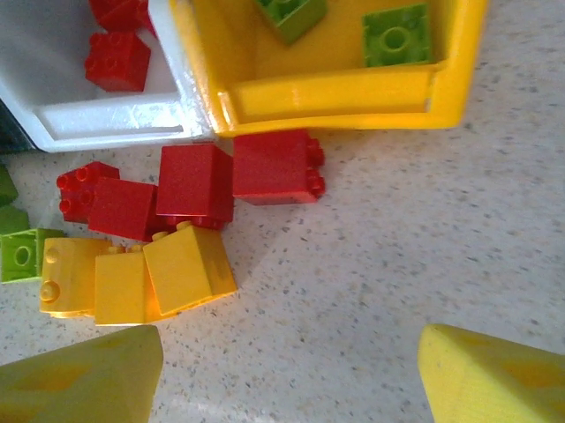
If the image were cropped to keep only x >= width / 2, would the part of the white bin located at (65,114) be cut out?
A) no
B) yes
B) yes
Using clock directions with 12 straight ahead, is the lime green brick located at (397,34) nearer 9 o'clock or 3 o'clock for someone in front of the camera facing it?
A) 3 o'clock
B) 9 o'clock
B) 9 o'clock
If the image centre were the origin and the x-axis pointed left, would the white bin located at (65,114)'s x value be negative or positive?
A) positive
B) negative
A) positive
